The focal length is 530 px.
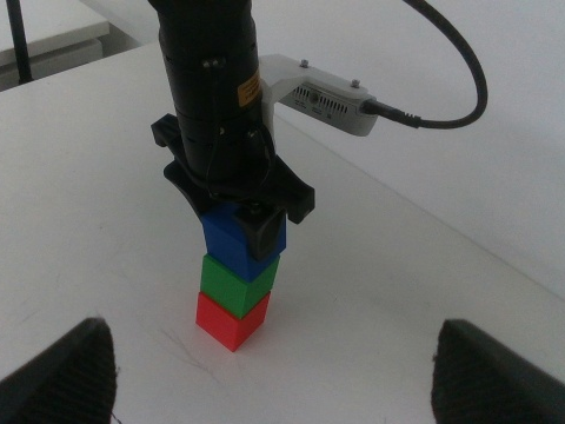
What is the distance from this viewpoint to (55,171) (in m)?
0.66

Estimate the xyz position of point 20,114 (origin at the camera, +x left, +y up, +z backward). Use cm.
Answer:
(36.6, 13.6, -72.7)

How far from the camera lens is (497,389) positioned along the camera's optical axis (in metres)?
0.10

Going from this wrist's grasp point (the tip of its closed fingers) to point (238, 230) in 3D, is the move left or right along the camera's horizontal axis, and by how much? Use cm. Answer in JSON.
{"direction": "left", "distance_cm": 3.3}

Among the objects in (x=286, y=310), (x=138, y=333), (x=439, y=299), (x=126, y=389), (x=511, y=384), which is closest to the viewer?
(x=511, y=384)

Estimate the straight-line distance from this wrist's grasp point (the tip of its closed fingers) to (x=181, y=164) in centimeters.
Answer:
25.5

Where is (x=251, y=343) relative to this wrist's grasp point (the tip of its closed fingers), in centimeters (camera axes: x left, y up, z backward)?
(3.1, -10.3, -42.4)

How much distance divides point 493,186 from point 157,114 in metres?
0.47

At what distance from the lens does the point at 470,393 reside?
10.5cm

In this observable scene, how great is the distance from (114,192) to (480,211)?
18.02 inches

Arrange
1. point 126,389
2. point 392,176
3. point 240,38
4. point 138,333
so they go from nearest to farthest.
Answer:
1. point 240,38
2. point 126,389
3. point 138,333
4. point 392,176

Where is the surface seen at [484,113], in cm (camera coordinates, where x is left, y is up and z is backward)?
(-22.7, 11.1, -61.9)

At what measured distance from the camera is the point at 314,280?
618mm

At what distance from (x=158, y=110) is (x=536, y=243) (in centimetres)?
53.7

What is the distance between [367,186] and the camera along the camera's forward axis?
751mm

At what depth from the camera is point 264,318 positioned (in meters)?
0.55

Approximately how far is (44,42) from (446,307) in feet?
2.48

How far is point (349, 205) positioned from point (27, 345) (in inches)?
16.58

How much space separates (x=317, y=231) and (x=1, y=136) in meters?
0.43

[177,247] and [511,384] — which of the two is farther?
[177,247]

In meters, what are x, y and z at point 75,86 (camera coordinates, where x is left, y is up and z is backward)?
(0.315, 0.191, -0.797)

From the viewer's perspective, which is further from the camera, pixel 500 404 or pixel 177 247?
pixel 177 247

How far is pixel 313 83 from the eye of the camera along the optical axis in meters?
0.35

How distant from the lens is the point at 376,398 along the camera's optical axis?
52.6 centimetres

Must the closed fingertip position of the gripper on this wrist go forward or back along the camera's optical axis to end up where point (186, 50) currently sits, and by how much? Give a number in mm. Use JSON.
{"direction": "forward", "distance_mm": 142}

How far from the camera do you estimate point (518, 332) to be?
2.032ft

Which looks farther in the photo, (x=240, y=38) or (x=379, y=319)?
(x=379, y=319)
